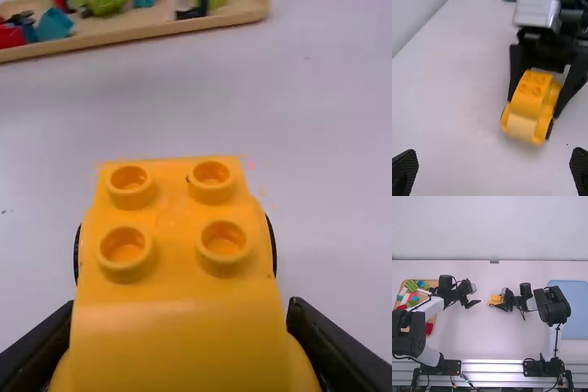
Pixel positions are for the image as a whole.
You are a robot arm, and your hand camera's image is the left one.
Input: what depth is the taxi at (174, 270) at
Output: Estimated at 60 mm.
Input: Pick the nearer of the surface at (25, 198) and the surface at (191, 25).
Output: Closer: the surface at (25, 198)
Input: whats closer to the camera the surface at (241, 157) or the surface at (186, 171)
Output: That would be the surface at (186, 171).
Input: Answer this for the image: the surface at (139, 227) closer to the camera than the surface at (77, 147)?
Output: Yes
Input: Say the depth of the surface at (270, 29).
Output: 368 mm from the camera.
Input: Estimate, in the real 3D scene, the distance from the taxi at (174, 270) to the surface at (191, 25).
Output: Around 380 mm.
